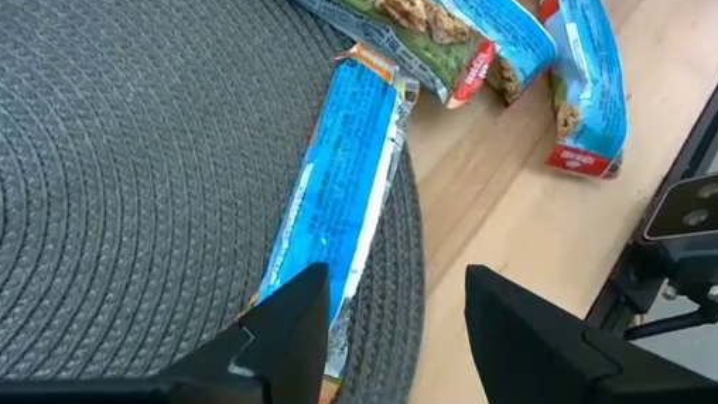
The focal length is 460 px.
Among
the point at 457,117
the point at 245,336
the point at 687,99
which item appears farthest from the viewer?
the point at 687,99

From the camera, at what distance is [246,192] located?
0.542 ft

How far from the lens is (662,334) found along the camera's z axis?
218mm

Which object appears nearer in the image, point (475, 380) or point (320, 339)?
point (320, 339)

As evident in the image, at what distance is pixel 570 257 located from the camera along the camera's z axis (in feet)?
0.68

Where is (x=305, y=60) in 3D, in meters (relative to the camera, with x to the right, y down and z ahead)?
(-0.022, -0.058, 0.188)

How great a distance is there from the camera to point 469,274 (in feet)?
0.34

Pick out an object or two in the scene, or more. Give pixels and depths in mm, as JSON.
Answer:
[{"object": "blue-and-white bar", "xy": [346, 185], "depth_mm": 159}]

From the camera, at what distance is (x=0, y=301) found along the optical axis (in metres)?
0.13

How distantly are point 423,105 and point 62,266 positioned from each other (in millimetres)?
149

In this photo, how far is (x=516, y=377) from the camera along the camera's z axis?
0.258 ft

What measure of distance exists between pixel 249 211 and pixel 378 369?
7.3 cm

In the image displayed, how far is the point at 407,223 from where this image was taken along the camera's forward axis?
0.18m

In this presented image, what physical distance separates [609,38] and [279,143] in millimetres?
172

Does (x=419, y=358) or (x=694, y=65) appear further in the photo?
(x=694, y=65)

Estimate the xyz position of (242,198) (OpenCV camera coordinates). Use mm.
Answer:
(-42, -1, 164)

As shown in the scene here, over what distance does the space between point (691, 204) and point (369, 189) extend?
0.500 feet

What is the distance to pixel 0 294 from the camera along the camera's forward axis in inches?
5.25
